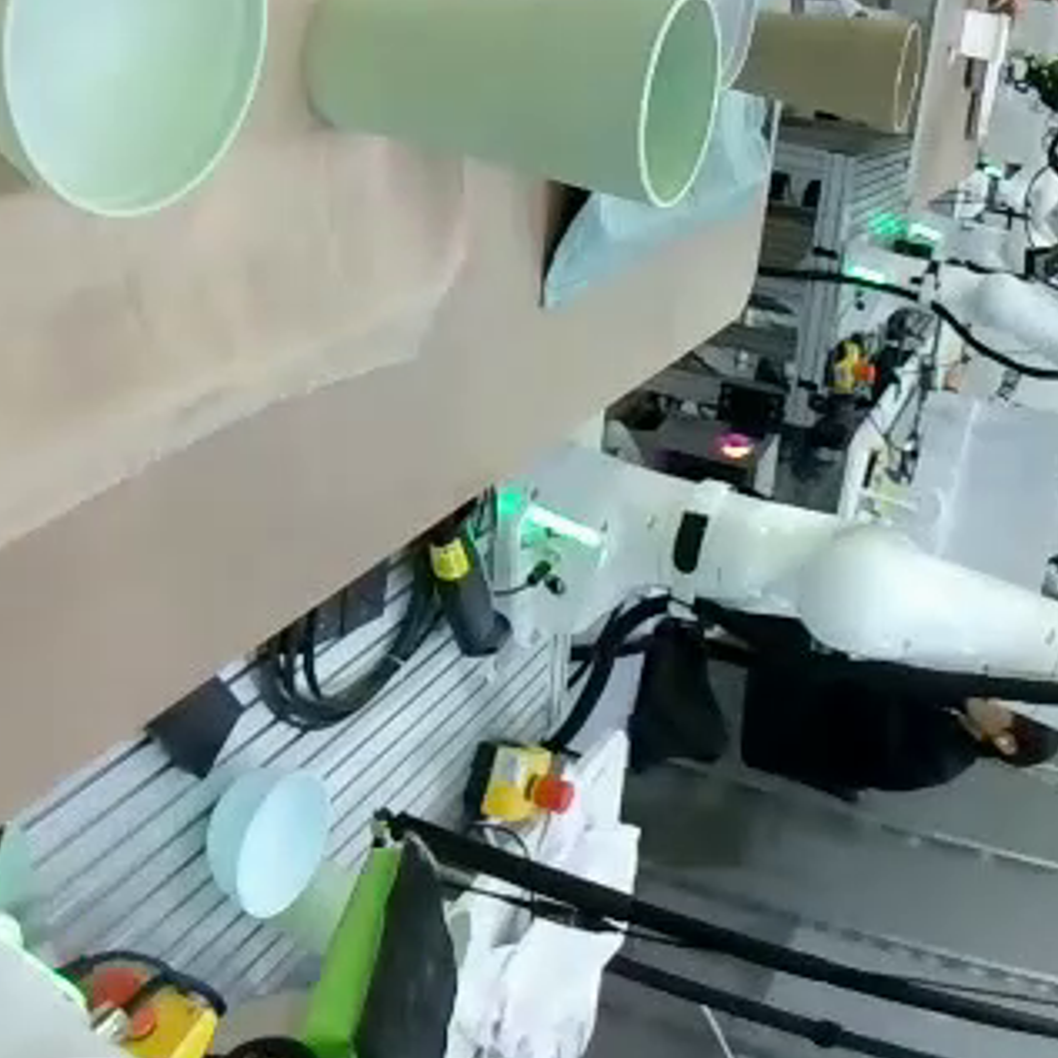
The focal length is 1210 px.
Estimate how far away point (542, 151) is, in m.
0.458
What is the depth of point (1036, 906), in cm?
344.1
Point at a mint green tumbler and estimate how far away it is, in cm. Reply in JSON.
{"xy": [579, 85], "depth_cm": 44.2}
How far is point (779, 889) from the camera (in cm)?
352.4
